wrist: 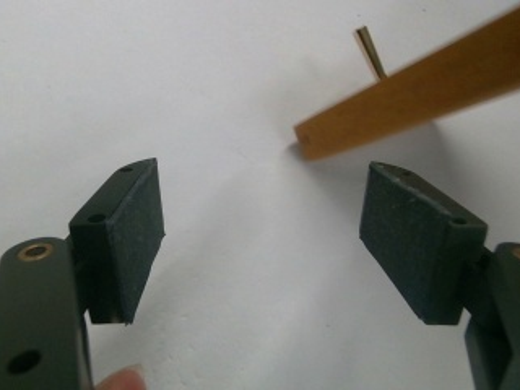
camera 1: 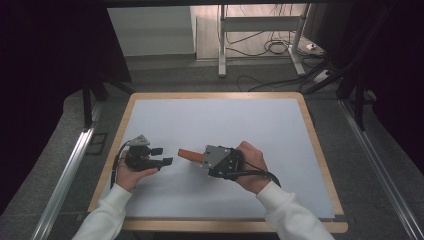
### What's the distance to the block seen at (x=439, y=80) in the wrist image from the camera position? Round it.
12 centimetres

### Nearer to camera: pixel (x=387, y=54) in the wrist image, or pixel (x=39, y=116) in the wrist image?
Pixel (x=39, y=116) in the wrist image

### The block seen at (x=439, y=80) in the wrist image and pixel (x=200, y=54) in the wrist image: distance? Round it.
14 centimetres

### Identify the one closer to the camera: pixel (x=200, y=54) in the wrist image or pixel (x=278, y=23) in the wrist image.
Pixel (x=200, y=54) in the wrist image

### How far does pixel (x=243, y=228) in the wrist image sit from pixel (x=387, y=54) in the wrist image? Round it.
20 centimetres

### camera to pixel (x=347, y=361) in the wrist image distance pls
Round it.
14 centimetres

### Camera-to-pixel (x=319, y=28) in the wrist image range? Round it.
27 centimetres

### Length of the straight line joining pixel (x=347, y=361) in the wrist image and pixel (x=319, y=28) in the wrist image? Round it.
23 centimetres

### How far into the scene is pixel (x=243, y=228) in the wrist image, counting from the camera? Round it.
16 centimetres

